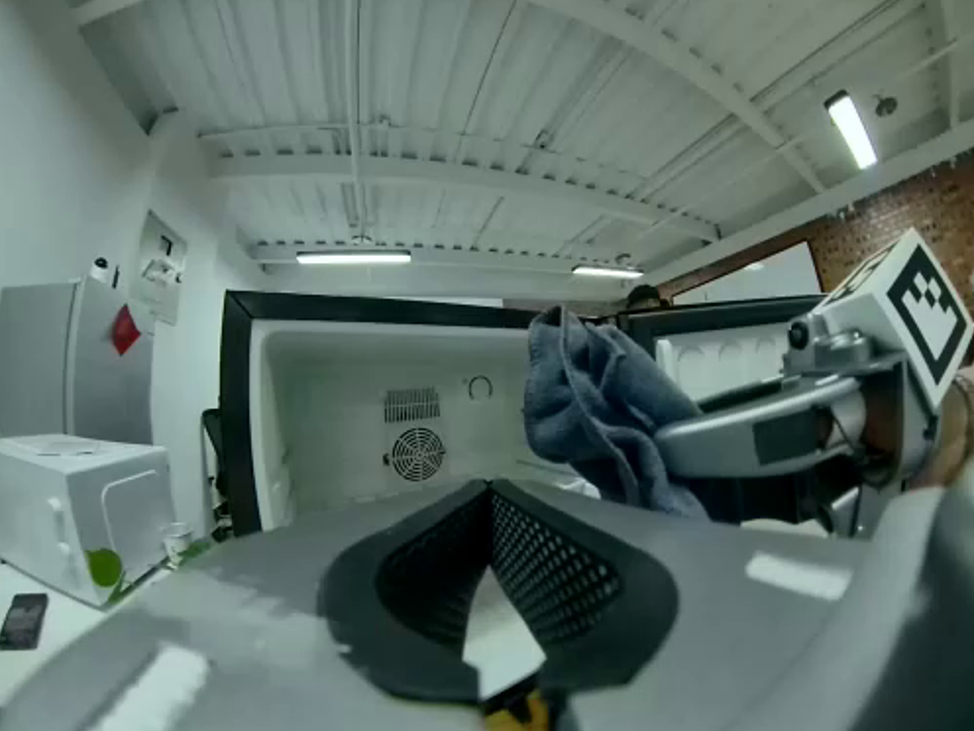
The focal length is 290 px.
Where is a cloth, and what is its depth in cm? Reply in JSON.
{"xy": [597, 397], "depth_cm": 14.0}
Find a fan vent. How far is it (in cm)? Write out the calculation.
Position in the image: (419, 452)
Edges: (398, 473), (437, 434)
Size in the image = sqrt((437 - 398)**2 + (473 - 434)**2) = 55 px
Actual size ~ 8.3 cm
Distance = focal length * actual size / size in the image = 290 * 8.3 / 55 = 43.8 cm
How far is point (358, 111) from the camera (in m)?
1.65
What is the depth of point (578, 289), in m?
4.39
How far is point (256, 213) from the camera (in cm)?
253.3
